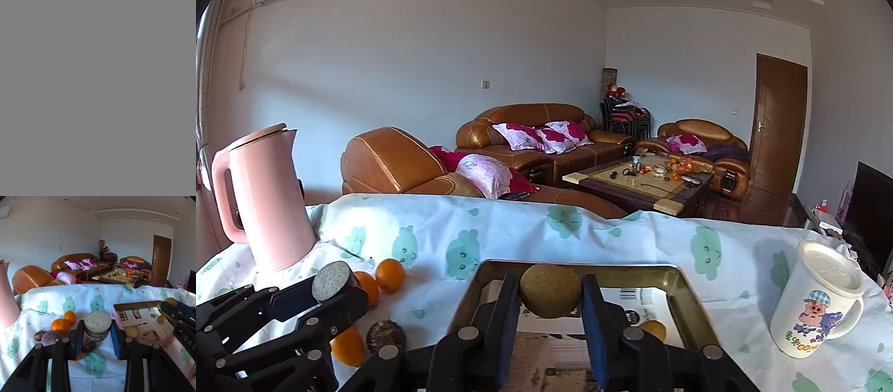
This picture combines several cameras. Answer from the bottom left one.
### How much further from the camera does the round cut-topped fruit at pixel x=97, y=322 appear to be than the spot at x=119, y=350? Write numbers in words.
Four centimetres.

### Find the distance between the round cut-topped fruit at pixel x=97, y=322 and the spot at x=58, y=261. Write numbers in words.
Two hundred sixty-two centimetres.

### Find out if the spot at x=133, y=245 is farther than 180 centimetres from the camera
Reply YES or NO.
YES.

